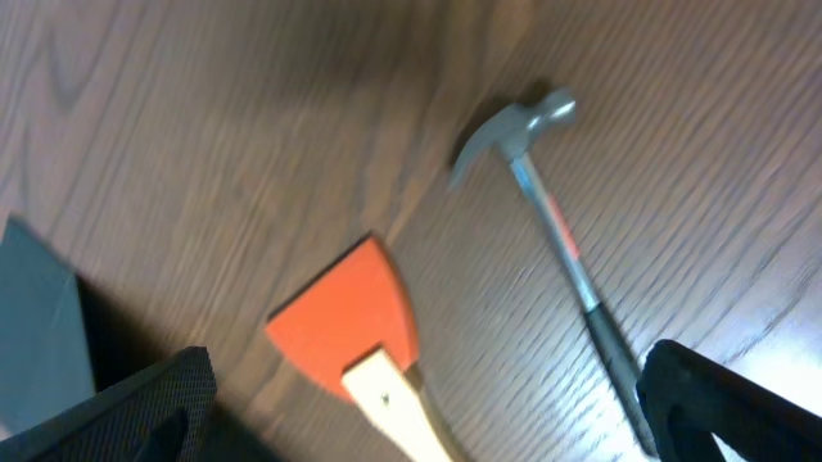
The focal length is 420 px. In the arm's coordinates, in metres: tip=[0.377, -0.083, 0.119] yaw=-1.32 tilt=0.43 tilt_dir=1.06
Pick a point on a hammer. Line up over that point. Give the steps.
Hammer: pixel (558, 238)
Where the gripper would land: (487, 262)
Error right in the picture ≈ 0.035 m
Error up in the picture ≈ 0.015 m
Picture right, in the arm's axes = (cos(yaw), sin(yaw)) = (cos(-1.32), sin(-1.32)) = (0.248, -0.969)
Picture up, in the arm's axes = (-sin(yaw), cos(yaw)) = (0.969, 0.248)
Move = error right × picture right + error up × picture up = 0.035 × (0.248, -0.969) + 0.015 × (0.969, 0.248) = (0.023, -0.030) m
New position = tip + move = (0.377, -0.083) + (0.023, -0.030) = (0.400, -0.113) m
Distance to move = √(0.023² + (-0.030)²) = 0.038 m
Lined up to begin with (within 0.02 m)? 0.038 ≥ 0.02, so no
